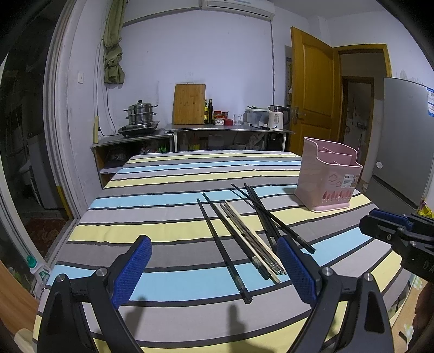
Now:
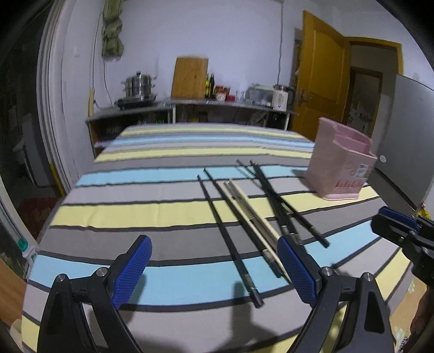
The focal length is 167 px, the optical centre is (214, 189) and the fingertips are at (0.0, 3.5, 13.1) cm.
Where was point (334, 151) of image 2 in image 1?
[318, 166]
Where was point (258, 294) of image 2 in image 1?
[247, 292]
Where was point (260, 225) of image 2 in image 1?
[250, 237]
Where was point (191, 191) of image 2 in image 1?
[192, 212]
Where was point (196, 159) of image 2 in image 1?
[196, 185]
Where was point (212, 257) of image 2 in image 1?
[209, 263]
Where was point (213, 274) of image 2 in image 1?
[210, 277]
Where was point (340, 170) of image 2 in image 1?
[325, 183]
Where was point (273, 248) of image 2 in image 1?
[261, 255]
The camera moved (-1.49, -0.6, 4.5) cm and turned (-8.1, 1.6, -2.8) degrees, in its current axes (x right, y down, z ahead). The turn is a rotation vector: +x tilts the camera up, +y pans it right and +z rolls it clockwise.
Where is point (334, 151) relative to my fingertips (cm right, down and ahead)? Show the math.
Match in image 1: (318, 166)
Lens distortion: too large to triangulate
Depth by eye ≈ 23.8 cm
Right of the camera ≈ 21.4 cm
Down from the camera ≈ -6.8 cm
Offset = (right, down, depth) − fingertips = (21.4, -6.8, 23.8) − (0.0, 3.5, 13.1) = (21.4, -10.3, 10.7) cm
Between the fingers? no
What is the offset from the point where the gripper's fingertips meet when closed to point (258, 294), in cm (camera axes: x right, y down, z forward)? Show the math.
Match in image 1: (247, 292)
Lens distortion: significant, but it mostly cancels in the depth
Without the rotation = (247, 292) rotated by (8.1, -1.6, 2.8) degrees = (236, 263)
Disparity in y = 263 − 294 = -31 px
Pixels from centre = 263 − 189 = 74 px
Depth = (focal length × move down − pixels from centre × move ahead) / disparity = (167 × (-0.6) − 74 × 4.5) / (-31) = (-100.2 − 333) / (-31) = -433.2 / (-31) = 14.0 cm
Right of the camera ≈ 4.4 cm
Down from the camera ≈ 10.6 cm
Offset = (right, down, depth) − fingertips = (4.4, 10.6, 14.0) − (0.0, 3.5, 13.1) = (4.4, 7.1, 0.9) cm
Between the fingers? no
